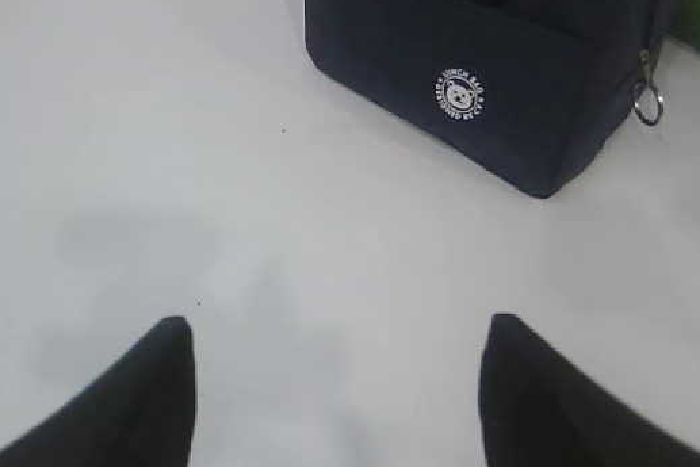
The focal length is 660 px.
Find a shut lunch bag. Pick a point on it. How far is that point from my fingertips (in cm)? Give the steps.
Where the fingertips would meet: at (337, 363), depth ≈ 12.0 cm
Shut lunch bag: at (500, 7), depth ≈ 36.3 cm
Forward = object depth - fingertip depth = 36.3 - 12.0 = 24.3 cm
Right of the fingertips ≈ 9.3 cm
Down from the fingertips ≈ -13.0 cm
Total distance = sqrt(forward^2 + right^2 + down^2) = sqrt(24.3^2 + 9.3^2 + (-13.0)^2) = 29.1 cm
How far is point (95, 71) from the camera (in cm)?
52.0
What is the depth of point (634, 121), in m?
0.457
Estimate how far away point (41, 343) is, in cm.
38.1
